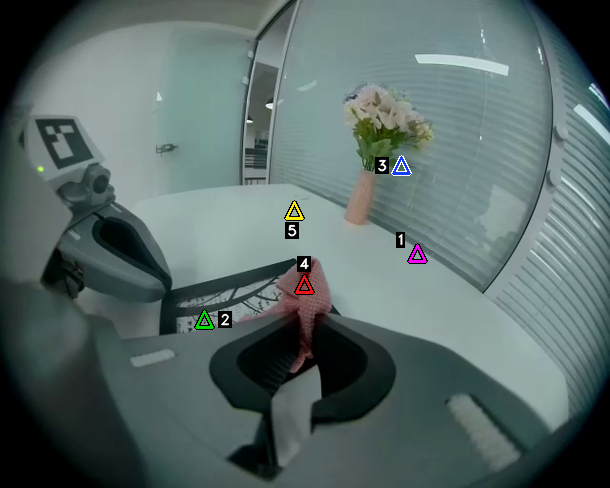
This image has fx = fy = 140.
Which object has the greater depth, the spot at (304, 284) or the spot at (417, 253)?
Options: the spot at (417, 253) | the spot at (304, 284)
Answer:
the spot at (417, 253)
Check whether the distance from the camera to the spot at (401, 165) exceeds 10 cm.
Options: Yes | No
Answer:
Yes
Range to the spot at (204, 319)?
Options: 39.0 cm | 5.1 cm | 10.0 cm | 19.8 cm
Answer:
10.0 cm
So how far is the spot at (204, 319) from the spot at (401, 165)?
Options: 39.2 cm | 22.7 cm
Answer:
39.2 cm
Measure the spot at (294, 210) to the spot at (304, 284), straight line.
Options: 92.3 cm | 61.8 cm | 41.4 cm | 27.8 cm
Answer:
27.8 cm
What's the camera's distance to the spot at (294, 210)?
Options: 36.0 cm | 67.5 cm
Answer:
36.0 cm
